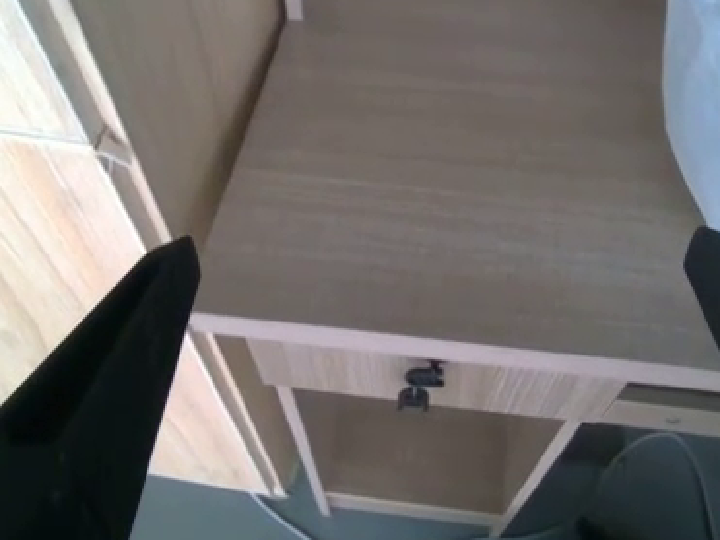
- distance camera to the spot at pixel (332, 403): 94.2 centimeters
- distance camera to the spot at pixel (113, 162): 39.3 centimeters
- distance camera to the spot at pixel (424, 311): 43.3 centimeters
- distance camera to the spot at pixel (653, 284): 44.4 centimeters
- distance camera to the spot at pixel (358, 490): 94.7 centimeters
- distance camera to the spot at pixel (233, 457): 86.0 centimeters
